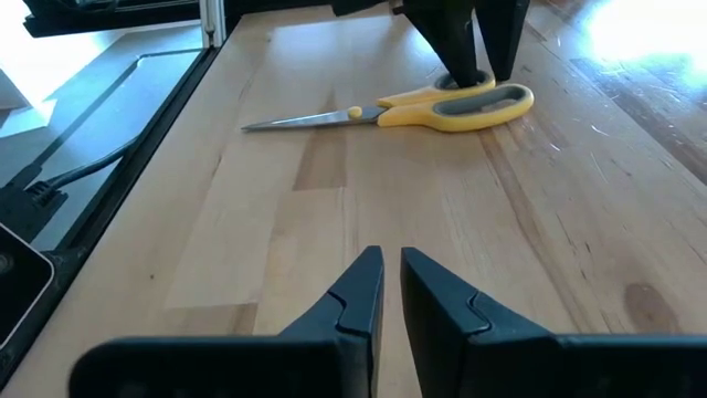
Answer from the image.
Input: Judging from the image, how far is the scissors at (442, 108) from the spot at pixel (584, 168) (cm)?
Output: ~9.0cm.
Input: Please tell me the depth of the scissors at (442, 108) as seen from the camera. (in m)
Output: ~0.233m.
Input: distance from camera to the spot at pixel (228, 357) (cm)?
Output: ~3.4cm.
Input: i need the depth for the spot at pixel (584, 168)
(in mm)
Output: ~194mm.
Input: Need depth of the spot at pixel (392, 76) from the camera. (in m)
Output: ~0.292m.
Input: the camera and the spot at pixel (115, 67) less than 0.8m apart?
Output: Yes.
